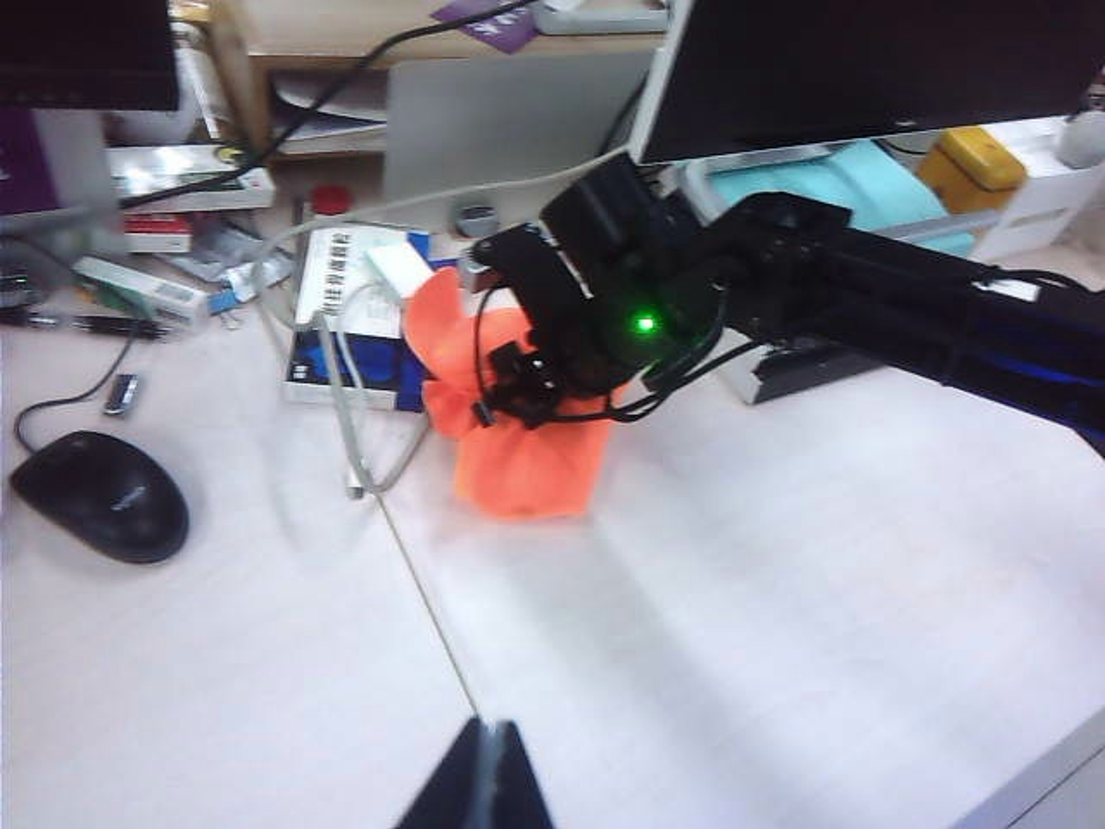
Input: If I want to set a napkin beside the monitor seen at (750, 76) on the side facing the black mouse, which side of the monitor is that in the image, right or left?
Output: Left.
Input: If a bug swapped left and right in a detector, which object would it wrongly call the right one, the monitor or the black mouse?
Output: The black mouse.
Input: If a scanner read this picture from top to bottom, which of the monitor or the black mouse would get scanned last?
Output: The black mouse.
